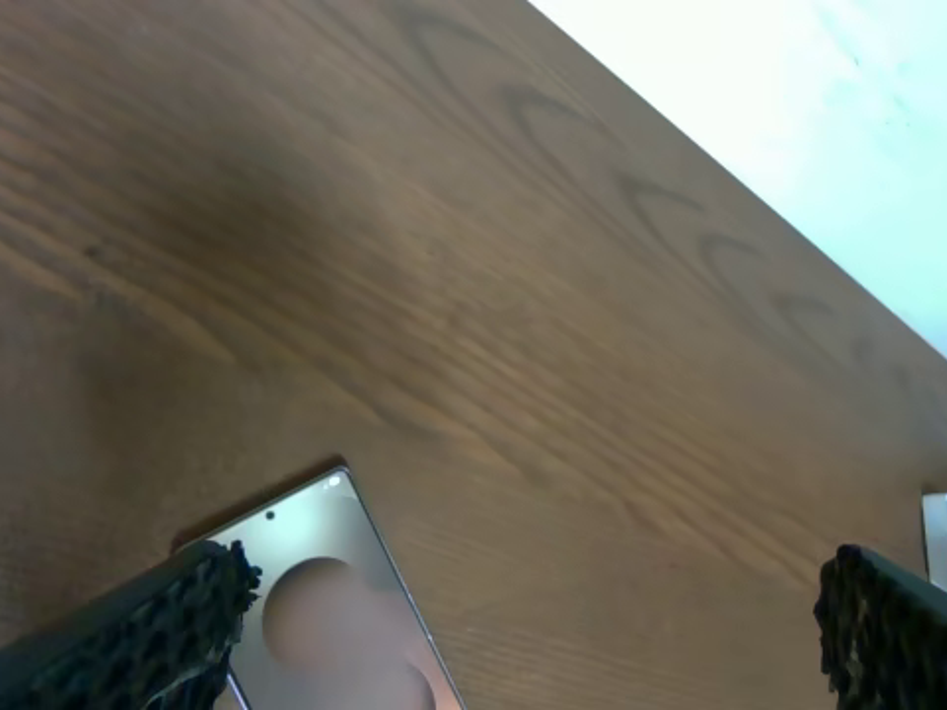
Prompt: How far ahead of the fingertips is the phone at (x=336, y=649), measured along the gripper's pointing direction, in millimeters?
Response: 114 millimeters

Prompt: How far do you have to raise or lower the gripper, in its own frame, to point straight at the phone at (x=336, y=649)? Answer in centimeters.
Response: down: 15.5 centimeters

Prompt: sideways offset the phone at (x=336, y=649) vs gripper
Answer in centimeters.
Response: left: 8.3 centimeters

